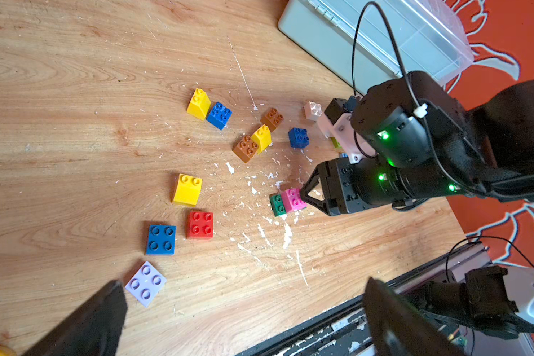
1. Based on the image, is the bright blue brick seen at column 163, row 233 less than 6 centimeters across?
Yes
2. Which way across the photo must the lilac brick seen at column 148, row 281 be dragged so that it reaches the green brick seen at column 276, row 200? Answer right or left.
Right
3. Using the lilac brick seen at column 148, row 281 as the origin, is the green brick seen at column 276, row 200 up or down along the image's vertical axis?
Up
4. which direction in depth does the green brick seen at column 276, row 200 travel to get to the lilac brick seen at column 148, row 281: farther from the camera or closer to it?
Closer
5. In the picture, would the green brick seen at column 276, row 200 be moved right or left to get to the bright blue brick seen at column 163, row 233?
Left
